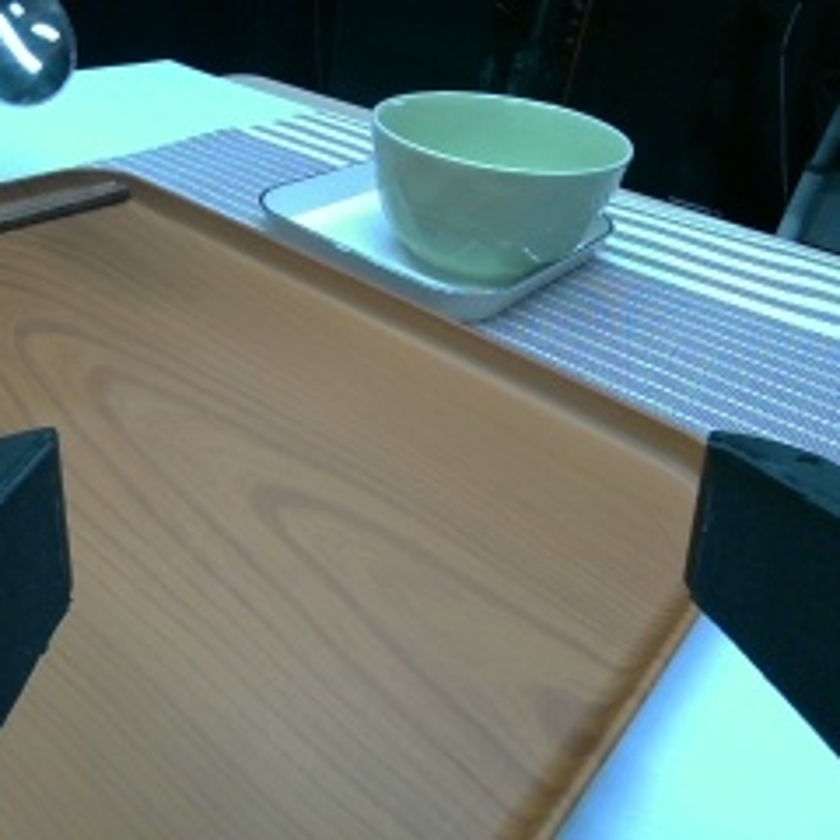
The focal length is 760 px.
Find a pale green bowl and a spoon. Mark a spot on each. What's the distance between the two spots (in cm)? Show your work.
Pale green bowl: pixel (509, 180), depth ≈ 31.1 cm
Spoon: pixel (15, 78), depth ≈ 33.8 cm
Difference across the image ≈ 22.0 cm
Depth difference = 33.8 - 31.1 = 2.7 cm
Straight-line distance = √(difference across the image² + depth difference²) = √(22.0² + 2.7²) = 22.2 cm
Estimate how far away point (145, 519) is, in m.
0.222
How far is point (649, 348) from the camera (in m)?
0.329
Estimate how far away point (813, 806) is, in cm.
16.8
